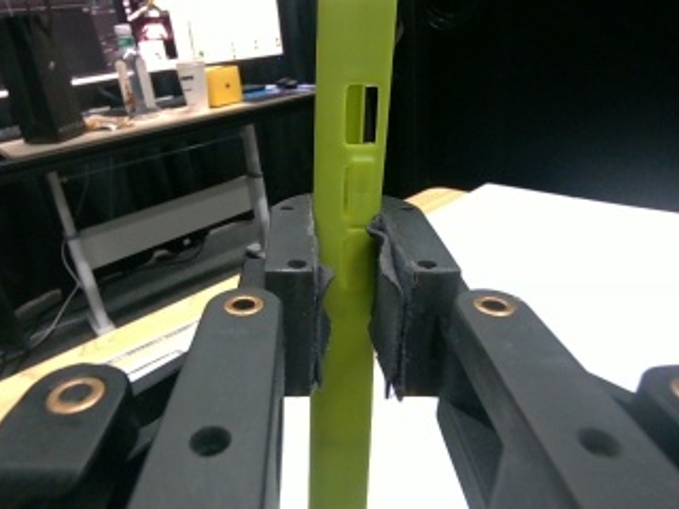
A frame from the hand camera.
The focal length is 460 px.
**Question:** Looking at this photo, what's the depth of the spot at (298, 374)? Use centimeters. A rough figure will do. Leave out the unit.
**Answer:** 9

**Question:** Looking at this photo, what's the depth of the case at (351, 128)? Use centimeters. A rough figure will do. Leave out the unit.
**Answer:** 10

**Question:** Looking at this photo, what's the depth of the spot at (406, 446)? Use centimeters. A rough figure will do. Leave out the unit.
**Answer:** 29

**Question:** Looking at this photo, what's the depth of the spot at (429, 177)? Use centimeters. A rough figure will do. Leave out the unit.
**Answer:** 166

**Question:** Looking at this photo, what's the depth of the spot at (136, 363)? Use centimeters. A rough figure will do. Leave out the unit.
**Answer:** 39

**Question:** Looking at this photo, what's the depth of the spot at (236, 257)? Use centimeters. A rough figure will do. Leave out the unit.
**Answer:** 206

